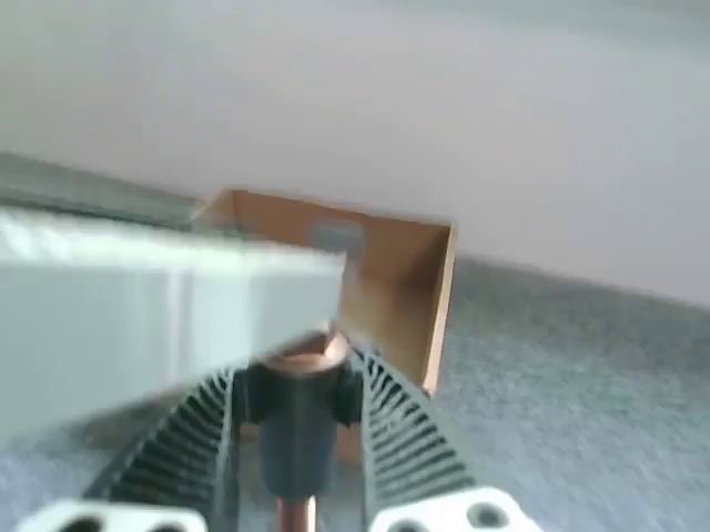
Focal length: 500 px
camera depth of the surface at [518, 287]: 0.427 m
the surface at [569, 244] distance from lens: 0.426 m
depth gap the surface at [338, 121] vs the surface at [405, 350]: 0.100 m
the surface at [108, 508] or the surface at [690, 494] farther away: the surface at [690, 494]
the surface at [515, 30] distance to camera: 0.361 m
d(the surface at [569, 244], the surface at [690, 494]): 0.212 m
